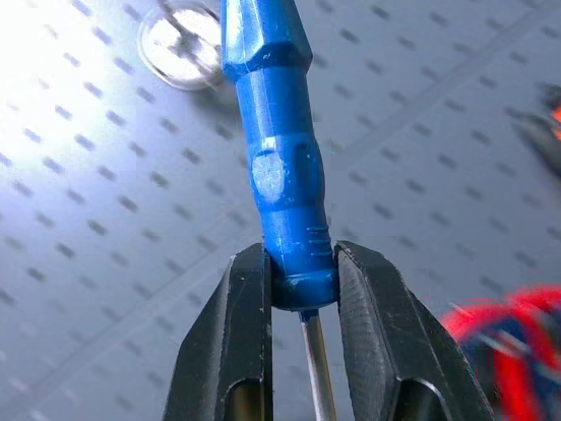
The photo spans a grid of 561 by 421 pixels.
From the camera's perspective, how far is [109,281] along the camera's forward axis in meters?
0.28

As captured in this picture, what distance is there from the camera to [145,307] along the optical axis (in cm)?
27.5

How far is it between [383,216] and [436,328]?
8.36 inches

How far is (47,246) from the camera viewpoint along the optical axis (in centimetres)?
28.1

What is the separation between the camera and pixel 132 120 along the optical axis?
0.945 ft

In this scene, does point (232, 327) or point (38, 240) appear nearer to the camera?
point (232, 327)

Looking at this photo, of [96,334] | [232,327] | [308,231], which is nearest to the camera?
[232,327]

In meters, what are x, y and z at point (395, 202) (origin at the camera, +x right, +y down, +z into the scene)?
(0.078, -0.005, 0.278)

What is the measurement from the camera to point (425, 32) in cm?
29.0

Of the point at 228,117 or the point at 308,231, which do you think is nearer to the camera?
the point at 308,231

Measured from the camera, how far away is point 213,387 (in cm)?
5.9

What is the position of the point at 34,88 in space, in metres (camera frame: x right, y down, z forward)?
(-0.185, -0.091, 0.292)

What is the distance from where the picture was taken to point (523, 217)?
0.27m

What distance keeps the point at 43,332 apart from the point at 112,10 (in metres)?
0.24

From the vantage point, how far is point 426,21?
29.1 cm

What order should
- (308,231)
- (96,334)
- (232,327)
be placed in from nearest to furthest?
(232,327)
(308,231)
(96,334)

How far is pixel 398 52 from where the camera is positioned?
0.950 ft

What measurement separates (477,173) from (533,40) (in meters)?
0.10

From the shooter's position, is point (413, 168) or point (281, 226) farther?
point (413, 168)

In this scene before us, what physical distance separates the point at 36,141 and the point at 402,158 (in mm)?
266

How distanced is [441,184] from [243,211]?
138 mm

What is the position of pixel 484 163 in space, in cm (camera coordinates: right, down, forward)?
(13.9, -3.2, 27.9)

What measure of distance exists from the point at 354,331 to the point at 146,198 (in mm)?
233
